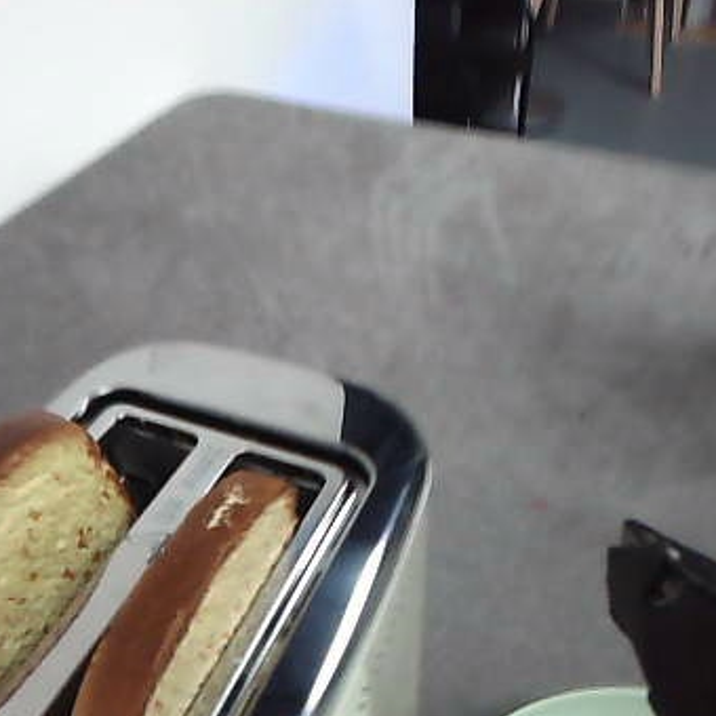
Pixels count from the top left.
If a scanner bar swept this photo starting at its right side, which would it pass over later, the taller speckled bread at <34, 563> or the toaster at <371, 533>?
The taller speckled bread.

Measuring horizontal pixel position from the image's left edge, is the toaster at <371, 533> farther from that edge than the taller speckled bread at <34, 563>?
Yes.

